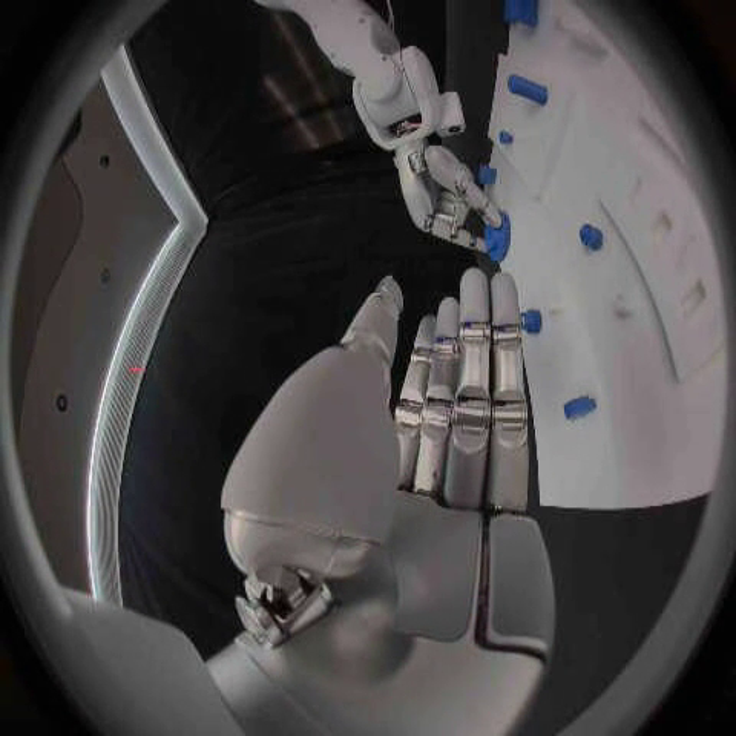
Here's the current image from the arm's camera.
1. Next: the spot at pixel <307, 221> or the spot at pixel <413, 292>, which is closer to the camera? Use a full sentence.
When the spot at pixel <307, 221> and the spot at pixel <413, 292> are compared by distance to the camera, the closer is the spot at pixel <413, 292>.
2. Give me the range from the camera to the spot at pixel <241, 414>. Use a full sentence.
Looking through the camera, the spot at pixel <241, 414> is about 75 cm away.
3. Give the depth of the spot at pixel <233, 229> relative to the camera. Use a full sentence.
The depth of the spot at pixel <233, 229> is 119 cm.
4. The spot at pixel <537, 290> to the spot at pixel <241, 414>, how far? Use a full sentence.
distance from the spot at pixel <537, 290> to the spot at pixel <241, 414> is roughly 93 cm
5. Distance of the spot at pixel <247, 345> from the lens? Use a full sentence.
The range from the camera to the spot at pixel <247, 345> is 84 cm.
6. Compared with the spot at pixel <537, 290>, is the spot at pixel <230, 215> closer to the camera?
no
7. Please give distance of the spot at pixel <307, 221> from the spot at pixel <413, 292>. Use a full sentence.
The spot at pixel <307, 221> and the spot at pixel <413, 292> sit about 73 cm from each other.
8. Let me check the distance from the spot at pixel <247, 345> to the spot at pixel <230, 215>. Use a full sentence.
The real-world distance between the spot at pixel <247, 345> and the spot at pixel <230, 215> is approximately 114 cm.
